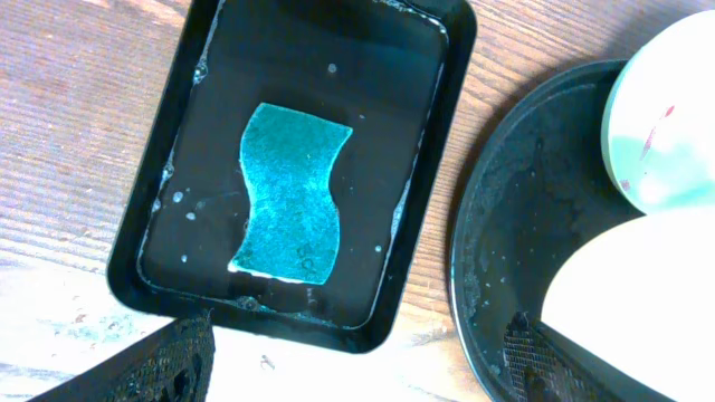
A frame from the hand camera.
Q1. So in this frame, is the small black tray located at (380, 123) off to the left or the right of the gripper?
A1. Right.

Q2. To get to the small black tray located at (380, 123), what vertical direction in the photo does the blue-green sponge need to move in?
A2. Up.

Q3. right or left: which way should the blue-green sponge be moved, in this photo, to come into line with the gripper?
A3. Right.

